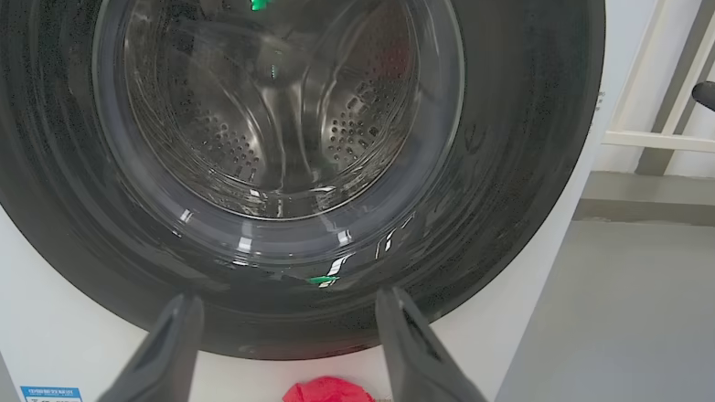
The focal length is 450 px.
Can you tell how far the surface at 585,286 is from the camera (cm)? Reply in plain English.
Around 101.5 cm.
Which is nearer to us in this shot, the surface at 167,169 or the surface at 650,96? Reply in plain English.
I'd say the surface at 167,169.
Compute the depth of the surface at 521,322 in camera coordinates. (in cm) Reply in plain English.
Its depth is about 49.1 cm.
Give me the range from the camera to the surface at 245,14. (in cm) Reply in plain English.
Estimated at 32.9 cm.
If I'm looking through this camera, how far away is the surface at 598,396 (cm)? Reply in plain English.
Looks like 71.6 cm.
Give me the range from the camera to the surface at 112,165. (in cm) Reply in plain English.
Around 34.5 cm.
